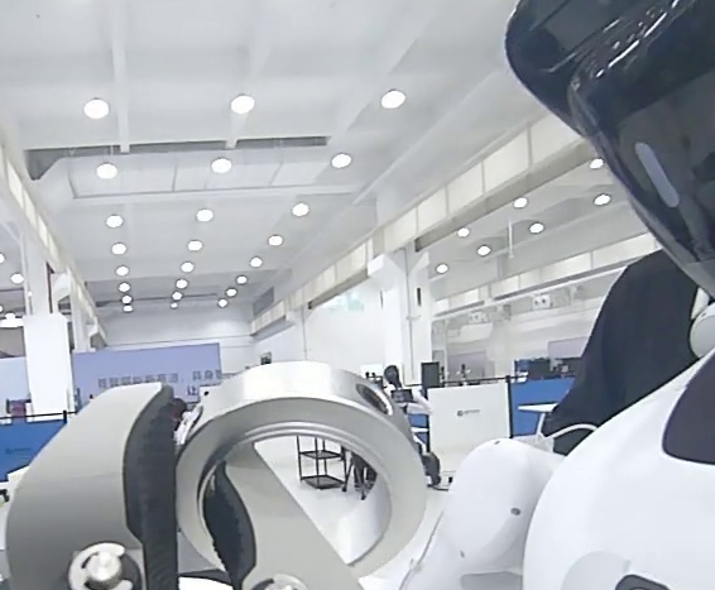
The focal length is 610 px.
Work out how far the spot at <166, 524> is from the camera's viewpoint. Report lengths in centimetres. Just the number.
10.7
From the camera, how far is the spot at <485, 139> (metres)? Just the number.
9.069
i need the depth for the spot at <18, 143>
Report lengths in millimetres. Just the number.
7146
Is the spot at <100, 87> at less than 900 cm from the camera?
yes
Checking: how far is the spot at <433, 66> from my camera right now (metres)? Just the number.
7.801
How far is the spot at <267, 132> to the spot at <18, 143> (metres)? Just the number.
3.038
